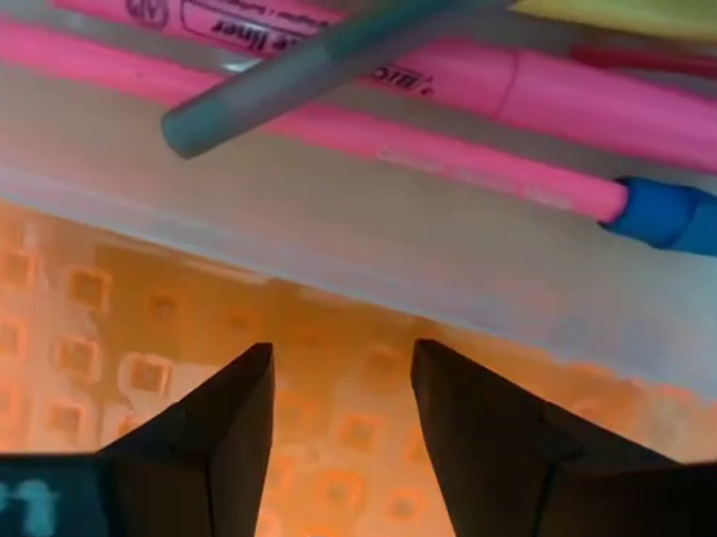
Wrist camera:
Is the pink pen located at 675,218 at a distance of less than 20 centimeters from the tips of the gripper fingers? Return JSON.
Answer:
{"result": true}
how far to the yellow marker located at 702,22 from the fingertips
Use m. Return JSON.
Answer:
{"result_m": 0.084}
